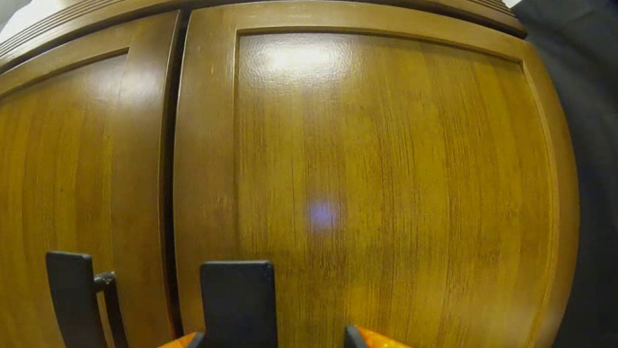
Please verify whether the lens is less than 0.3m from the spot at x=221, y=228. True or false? true
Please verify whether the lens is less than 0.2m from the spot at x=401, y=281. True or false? true
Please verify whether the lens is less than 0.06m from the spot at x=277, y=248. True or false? false
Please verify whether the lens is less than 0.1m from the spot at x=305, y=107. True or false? false
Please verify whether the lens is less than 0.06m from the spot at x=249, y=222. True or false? false
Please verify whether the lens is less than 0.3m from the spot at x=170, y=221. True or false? true
